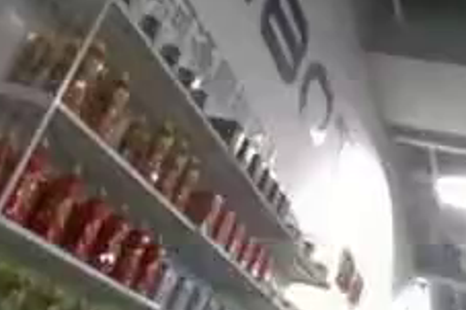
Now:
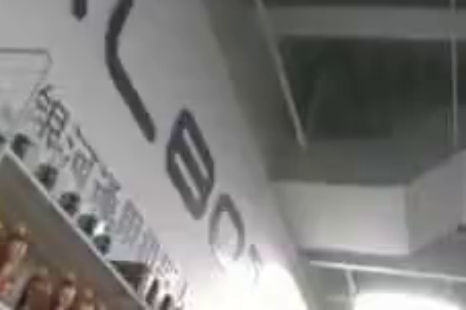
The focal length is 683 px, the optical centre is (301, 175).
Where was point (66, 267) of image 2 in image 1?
[164, 118]
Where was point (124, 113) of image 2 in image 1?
out of view
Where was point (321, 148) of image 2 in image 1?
[418, 22]
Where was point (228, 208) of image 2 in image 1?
[319, 76]
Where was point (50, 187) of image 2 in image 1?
[152, 38]
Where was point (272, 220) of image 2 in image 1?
[360, 92]
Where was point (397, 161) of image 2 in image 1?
out of view
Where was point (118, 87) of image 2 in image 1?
out of view
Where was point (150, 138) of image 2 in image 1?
out of view
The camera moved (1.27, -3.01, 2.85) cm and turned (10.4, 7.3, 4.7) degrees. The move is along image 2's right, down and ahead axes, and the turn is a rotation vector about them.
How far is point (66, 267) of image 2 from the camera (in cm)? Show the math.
Match in image 1: (164, 118)
Lens distortion: small
Without the rotation = (164, 118) rotated by (-10.4, -7.3, -4.7) degrees = (71, 258)
Disparity in y = 258 - 267 = -9 px, too small to triangulate
Depth ≈ 223.3 cm
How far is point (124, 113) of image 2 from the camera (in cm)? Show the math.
Match in image 1: out of view, so can't triangulate
Depth ≈ 300.2 cm
